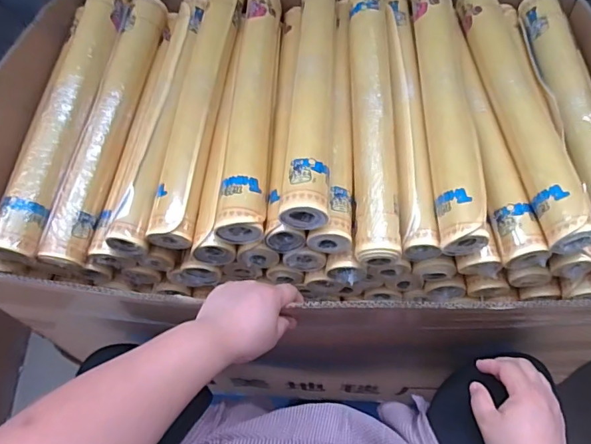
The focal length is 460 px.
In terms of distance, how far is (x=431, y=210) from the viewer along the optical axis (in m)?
0.637

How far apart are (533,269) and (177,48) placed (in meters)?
0.685

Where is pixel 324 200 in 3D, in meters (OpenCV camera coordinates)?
(0.039, -0.027, 0.593)

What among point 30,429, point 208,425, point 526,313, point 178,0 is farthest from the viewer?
point 178,0

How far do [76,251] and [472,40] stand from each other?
72.5cm

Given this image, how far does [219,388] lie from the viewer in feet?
3.165

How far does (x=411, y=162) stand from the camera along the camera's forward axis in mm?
676

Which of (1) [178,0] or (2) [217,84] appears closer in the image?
(2) [217,84]

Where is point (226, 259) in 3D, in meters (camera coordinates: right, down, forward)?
(-0.100, 0.055, 0.686)

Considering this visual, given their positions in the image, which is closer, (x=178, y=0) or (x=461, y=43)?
(x=461, y=43)

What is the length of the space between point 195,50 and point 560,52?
2.006 ft

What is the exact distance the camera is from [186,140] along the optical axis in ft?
2.341

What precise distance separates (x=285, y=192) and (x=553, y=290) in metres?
0.445

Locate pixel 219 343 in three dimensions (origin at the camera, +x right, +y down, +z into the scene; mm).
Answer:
(-71, 116, 442)

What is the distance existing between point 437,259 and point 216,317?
34.7cm

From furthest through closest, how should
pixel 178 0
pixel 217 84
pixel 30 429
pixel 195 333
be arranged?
1. pixel 178 0
2. pixel 217 84
3. pixel 195 333
4. pixel 30 429

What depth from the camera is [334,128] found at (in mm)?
696

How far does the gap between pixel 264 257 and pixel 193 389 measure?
0.913 feet

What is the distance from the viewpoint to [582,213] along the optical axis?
56.8cm

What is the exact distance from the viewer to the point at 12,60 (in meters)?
0.757

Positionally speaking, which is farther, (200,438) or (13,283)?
(13,283)

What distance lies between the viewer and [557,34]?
2.430 feet

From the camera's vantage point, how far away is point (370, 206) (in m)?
0.640
